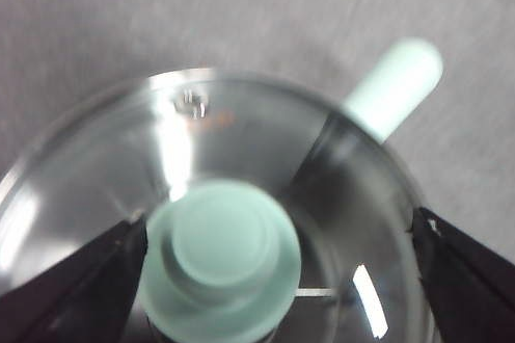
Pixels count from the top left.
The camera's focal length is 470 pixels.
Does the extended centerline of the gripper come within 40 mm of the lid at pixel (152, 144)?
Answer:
No.
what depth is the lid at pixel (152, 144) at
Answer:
Approximately 191 mm.
